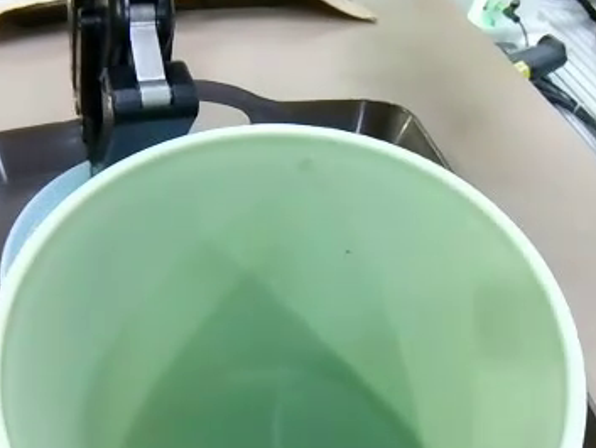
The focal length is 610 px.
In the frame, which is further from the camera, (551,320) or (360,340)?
(360,340)

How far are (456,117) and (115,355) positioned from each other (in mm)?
368

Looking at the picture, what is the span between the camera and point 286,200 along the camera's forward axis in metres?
0.12

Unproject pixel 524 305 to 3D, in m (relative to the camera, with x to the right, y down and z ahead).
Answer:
(0.038, 0.013, 0.098)

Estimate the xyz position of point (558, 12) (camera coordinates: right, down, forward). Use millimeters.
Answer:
(481, -409, 1042)

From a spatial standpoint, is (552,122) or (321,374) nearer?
(321,374)

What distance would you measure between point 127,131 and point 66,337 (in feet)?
0.32

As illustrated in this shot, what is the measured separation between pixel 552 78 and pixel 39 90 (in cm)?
71.0

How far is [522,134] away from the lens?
0.44m

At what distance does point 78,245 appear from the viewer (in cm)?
10.4

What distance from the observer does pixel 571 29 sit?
39.23 inches

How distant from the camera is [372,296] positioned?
131 millimetres

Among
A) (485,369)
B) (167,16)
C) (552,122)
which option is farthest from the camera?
(552,122)

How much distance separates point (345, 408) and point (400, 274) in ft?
0.16

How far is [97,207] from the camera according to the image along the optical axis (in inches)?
4.13

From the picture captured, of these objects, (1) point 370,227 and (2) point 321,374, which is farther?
(2) point 321,374

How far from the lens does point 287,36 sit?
496 millimetres

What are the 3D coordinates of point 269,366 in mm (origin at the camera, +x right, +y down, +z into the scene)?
(-7, 35, 150)

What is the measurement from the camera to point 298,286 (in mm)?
136

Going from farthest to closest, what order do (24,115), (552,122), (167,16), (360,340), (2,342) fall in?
1. (552,122)
2. (24,115)
3. (167,16)
4. (360,340)
5. (2,342)

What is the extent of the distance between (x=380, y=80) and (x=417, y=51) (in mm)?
70

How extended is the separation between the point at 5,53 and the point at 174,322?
404 mm

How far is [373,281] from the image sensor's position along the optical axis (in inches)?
5.07
